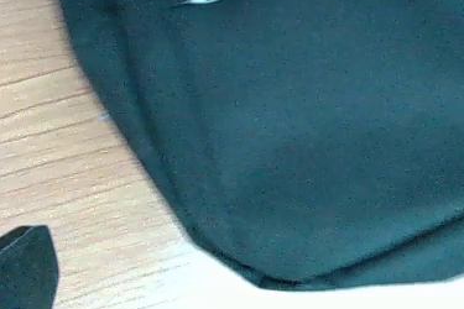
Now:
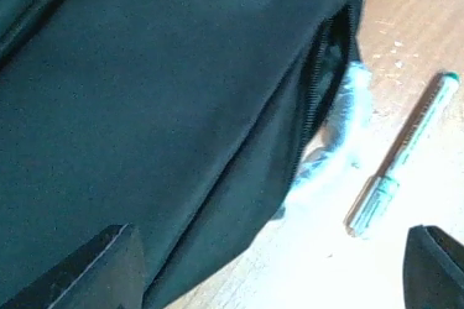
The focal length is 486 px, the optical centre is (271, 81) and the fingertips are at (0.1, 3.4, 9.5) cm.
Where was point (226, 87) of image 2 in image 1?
out of view
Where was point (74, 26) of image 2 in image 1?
out of view
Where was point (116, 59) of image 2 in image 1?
[453, 22]
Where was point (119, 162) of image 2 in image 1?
[396, 122]
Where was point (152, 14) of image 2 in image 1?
out of view
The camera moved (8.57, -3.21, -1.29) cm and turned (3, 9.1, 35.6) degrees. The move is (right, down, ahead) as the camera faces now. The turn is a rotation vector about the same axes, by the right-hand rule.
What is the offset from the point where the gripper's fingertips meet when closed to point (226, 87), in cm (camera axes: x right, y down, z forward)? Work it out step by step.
In image 1: out of view, so can't triangulate
Depth by eye: about 21.3 cm
Right of the camera = (x - centre x) * depth / focal length = (226 - 271) * 21.3 / 486 = -2.0 cm
Down from the camera = (y - centre y) * depth / focal length = (87 - 81) * 21.3 / 486 = 0.3 cm
Offset = (right, down, depth) - fingertips = (-2.0, 0.3, 21.3) - (0.1, 3.4, 9.5) = (-2.1, -3.1, 11.8) cm
If I closed now, would that point be between the fingertips? no
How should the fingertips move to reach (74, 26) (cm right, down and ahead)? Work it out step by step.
In image 1: out of view, so can't triangulate
Depth by eye: about 21.3 cm
Right of the camera = (x - centre x) * depth / focal length = (74 - 271) * 21.3 / 486 = -8.6 cm
Down from the camera = (y - centre y) * depth / focal length = (26 - 81) * 21.3 / 486 = -2.4 cm
Offset = (right, down, depth) - fingertips = (-8.6, -2.4, 21.3) - (0.1, 3.4, 9.5) = (-8.7, -5.8, 11.8) cm
If I closed now, would that point be between the fingertips? no
